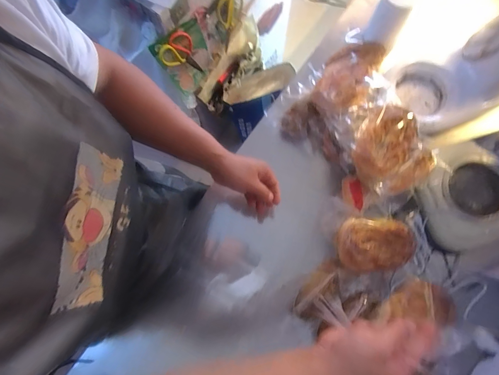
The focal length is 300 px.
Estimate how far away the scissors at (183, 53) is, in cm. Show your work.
Edge pixels: (172, 32), (203, 72)
True size across the view ≈ 15.0 cm
Size in pixels = sqrt((203 - 172)^2 + (72 - 32)^2) = 51 px
Depth = focal length * true size / size in pixels = 300 * 15.0 / 51 = 88.2 cm
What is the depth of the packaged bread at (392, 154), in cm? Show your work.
Edge pixels: (392, 105), (392, 194)
True size across the view ≈ 17.2 cm
Size in pixels = 194 - 105 = 89 px
Depth = focal length * true size / size in pixels = 300 * 17.2 / 89 = 58.0 cm
